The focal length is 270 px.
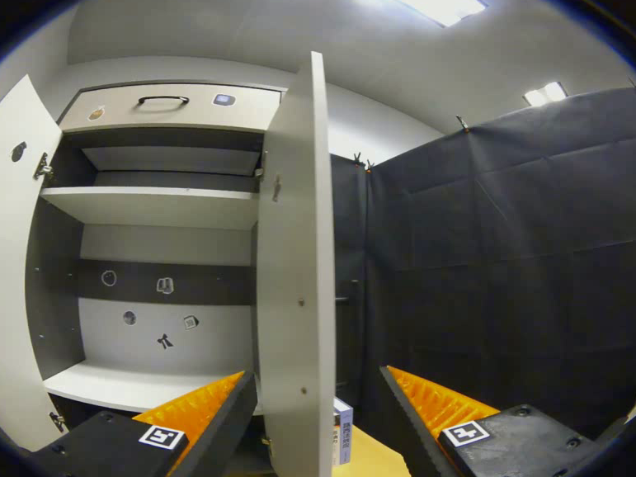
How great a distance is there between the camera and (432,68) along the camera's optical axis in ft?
5.513

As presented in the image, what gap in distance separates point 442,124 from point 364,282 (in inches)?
93.32

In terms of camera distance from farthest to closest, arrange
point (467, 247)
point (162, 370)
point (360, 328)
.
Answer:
point (360, 328) → point (467, 247) → point (162, 370)

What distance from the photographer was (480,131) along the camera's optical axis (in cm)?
90.4

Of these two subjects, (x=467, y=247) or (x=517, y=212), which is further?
(x=467, y=247)

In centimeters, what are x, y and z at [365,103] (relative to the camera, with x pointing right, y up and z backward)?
(41.6, 132.3, -197.2)

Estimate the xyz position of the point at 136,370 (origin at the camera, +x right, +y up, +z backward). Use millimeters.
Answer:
(-442, -358, -448)

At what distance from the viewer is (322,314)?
183 millimetres

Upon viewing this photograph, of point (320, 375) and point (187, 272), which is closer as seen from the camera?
point (320, 375)

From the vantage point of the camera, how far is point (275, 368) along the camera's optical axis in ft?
0.931

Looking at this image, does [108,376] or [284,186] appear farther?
[108,376]

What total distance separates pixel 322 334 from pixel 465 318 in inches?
34.79

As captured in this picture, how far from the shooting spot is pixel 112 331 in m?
0.468

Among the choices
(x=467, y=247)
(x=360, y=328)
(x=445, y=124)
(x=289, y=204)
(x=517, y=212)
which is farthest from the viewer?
(x=445, y=124)

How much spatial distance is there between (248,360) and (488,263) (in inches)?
33.91

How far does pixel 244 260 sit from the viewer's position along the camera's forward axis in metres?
0.649

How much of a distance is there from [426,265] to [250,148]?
2.801 feet

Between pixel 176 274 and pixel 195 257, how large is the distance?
0.070 meters

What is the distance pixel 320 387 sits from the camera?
0.554 ft

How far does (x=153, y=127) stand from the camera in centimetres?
42.2

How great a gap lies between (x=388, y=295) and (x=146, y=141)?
1.139 metres

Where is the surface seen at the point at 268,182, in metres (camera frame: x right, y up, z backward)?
(-0.076, 0.098, -0.393)

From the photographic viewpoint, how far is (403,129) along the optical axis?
210.7 cm
